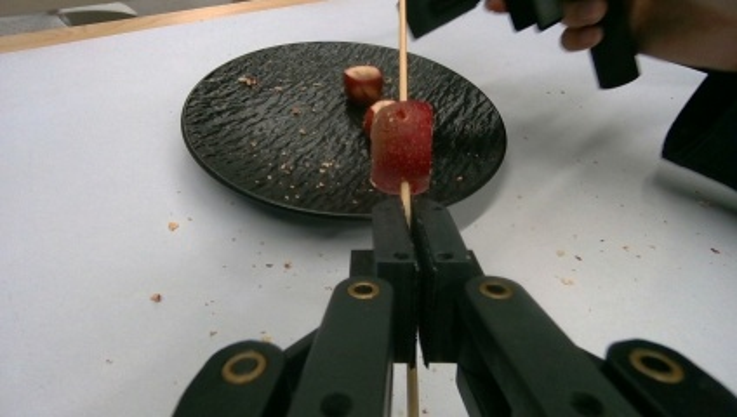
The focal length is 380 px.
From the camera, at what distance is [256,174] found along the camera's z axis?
0.663 feet

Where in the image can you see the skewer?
[402, 52]

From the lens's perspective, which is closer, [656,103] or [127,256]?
[127,256]

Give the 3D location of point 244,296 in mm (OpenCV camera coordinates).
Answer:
(-57, 40, 171)

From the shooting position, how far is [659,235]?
0.224 meters

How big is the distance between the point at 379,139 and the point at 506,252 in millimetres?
128

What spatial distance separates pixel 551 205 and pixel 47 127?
325mm

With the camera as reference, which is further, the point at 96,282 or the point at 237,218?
the point at 237,218

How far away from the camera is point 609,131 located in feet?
1.006

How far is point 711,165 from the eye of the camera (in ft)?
0.746

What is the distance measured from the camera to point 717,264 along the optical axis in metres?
0.211

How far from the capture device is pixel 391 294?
0.071 meters

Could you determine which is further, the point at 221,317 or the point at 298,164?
the point at 298,164

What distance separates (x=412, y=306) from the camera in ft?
0.263

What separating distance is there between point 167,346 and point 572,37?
0.914 ft

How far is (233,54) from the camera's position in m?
0.338

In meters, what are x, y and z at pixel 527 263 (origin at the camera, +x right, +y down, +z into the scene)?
(0.084, 0.029, 0.200)

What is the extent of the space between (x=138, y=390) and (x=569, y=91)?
15.32 inches
